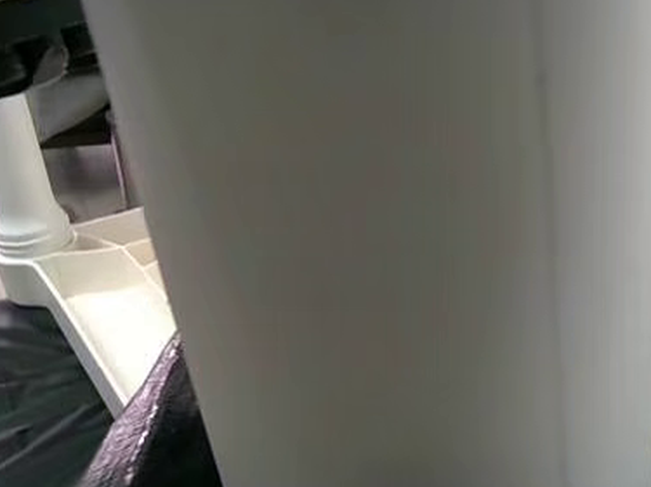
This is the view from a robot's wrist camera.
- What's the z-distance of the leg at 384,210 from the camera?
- 0.052 m
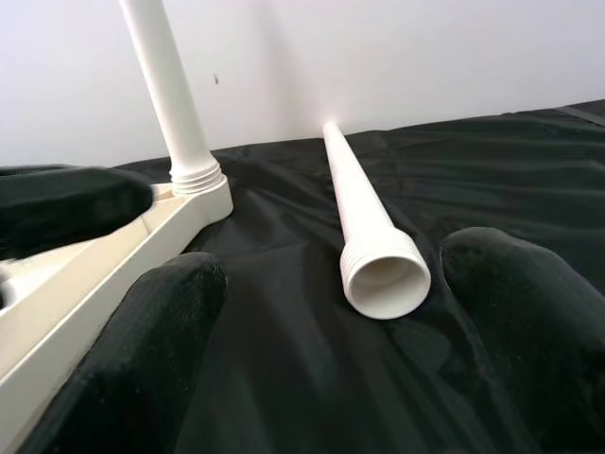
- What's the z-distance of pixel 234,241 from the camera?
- 0.346 m
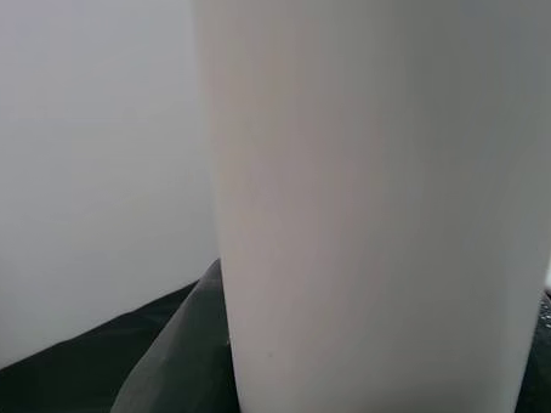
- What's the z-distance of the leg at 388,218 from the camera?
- 0.057 m
